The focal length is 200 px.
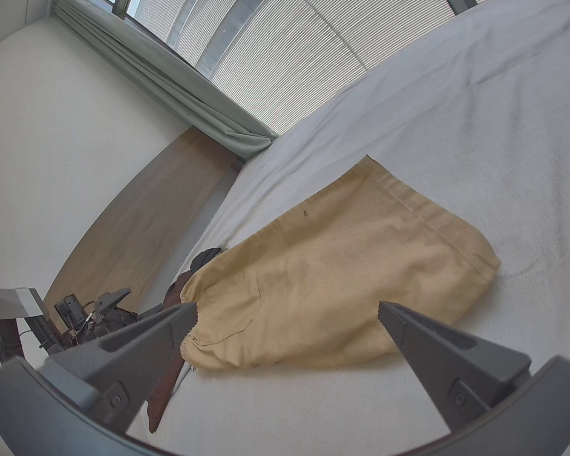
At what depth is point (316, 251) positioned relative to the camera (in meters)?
0.268

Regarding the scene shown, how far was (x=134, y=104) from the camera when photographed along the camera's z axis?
904 mm

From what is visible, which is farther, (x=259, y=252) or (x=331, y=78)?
(x=331, y=78)

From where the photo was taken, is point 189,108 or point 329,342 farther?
point 189,108

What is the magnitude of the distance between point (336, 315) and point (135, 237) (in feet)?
3.256

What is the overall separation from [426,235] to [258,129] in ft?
3.826

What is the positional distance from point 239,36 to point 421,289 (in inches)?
52.08

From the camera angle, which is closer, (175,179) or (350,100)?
(350,100)

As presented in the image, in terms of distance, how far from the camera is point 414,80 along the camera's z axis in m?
0.342

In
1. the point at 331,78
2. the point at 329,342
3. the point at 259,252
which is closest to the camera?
the point at 329,342

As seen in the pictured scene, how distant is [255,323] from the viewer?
26.2 cm

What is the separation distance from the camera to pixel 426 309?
0.128 meters

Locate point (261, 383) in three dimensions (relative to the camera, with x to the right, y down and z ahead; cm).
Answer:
(-2.9, 19.3, 20.8)

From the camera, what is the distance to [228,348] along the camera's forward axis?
0.891ft

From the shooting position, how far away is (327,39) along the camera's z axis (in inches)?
27.87

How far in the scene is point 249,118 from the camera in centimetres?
105.3

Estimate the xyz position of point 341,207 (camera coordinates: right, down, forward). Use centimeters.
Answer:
(8.2, -2.9, 27.7)

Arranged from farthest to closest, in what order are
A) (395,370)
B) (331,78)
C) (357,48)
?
(331,78)
(357,48)
(395,370)

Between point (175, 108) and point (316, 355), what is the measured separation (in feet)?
4.510

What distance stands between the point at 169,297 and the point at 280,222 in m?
0.458

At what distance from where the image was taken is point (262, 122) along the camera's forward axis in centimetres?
119.6

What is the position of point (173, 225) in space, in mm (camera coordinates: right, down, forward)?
(-578, -3, 934)

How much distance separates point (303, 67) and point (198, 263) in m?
1.096
